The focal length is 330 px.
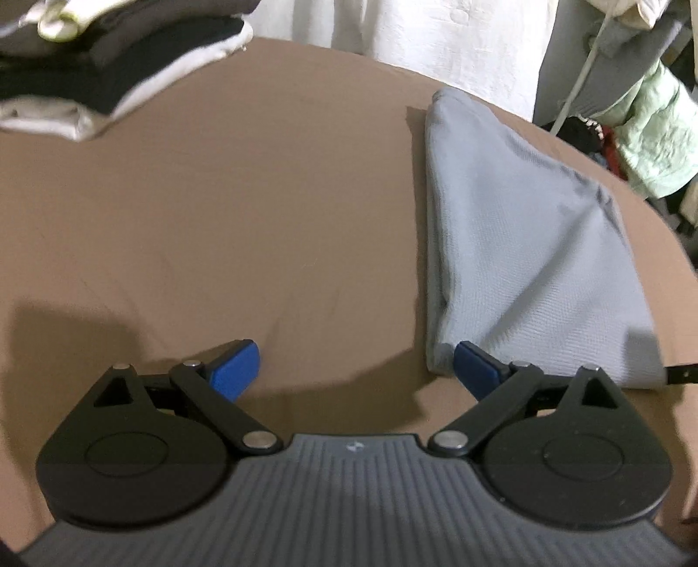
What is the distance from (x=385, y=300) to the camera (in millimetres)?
183

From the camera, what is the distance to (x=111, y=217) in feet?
0.564

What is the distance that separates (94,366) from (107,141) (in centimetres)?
23.8

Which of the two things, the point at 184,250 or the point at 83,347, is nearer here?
the point at 83,347

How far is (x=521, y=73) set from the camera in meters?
0.609

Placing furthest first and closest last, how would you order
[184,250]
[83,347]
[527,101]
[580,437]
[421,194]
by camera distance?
[527,101] → [421,194] → [184,250] → [83,347] → [580,437]

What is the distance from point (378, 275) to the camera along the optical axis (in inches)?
7.59

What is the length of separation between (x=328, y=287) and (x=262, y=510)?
0.141 m

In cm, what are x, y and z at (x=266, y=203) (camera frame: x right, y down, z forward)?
(-5.8, -5.6, 21.3)

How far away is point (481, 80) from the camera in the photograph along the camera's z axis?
0.639m

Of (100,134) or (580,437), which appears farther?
(100,134)

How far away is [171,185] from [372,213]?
14.8 centimetres

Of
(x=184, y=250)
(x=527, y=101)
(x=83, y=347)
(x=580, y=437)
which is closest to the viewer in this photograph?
(x=580, y=437)

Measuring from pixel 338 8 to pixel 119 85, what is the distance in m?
0.619

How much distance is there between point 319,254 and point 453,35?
0.727m

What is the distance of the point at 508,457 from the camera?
0.054m

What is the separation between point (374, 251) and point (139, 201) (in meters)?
0.166

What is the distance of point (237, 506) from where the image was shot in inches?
1.72

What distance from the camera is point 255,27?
671 millimetres

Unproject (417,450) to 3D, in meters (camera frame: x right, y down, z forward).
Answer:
(0.013, 0.034, 0.060)

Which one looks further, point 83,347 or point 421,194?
point 421,194

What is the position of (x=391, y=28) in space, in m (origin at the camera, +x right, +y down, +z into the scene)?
(0.087, -0.578, 0.571)

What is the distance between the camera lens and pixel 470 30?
0.563 metres
